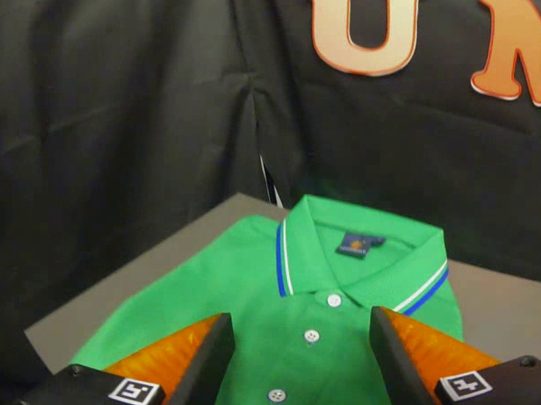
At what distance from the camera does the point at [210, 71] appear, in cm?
79.7 cm.
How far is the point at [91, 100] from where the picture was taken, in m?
0.571 m.
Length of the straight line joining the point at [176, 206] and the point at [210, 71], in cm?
49.1 cm.
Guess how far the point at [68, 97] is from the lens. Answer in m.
0.514 m.
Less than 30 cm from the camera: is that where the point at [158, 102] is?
No.
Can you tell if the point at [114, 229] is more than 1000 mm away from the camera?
No.
